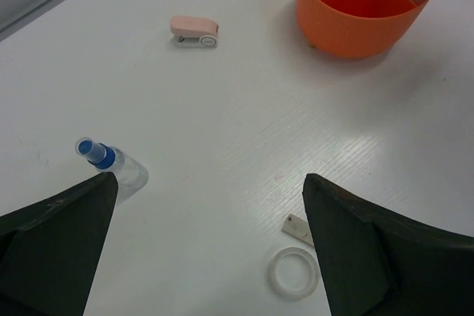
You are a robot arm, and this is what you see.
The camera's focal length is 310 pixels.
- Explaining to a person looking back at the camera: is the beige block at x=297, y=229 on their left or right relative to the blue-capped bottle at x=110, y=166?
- left
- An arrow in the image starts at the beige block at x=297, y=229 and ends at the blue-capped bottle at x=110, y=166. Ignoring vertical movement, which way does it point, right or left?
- left
